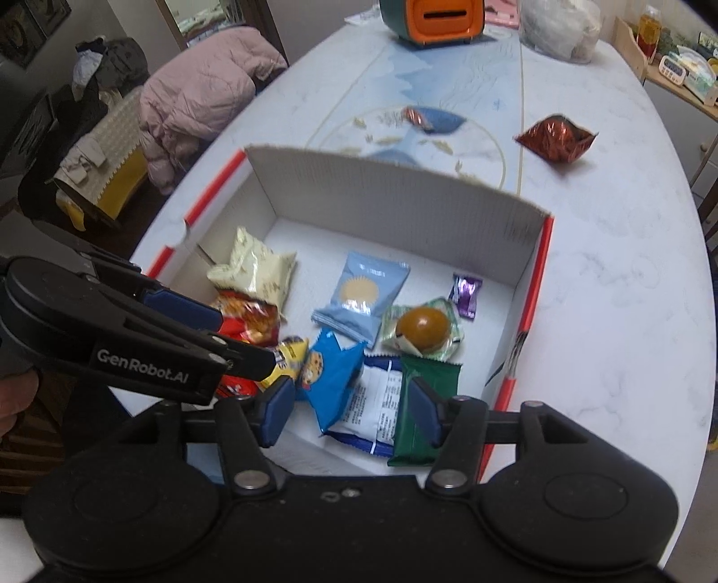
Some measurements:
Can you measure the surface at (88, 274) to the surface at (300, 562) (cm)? 14
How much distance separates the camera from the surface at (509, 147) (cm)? 38
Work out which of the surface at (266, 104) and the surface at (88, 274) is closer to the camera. surface at (88, 274)
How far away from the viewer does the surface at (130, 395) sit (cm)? 32
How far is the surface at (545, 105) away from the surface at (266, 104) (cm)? 49
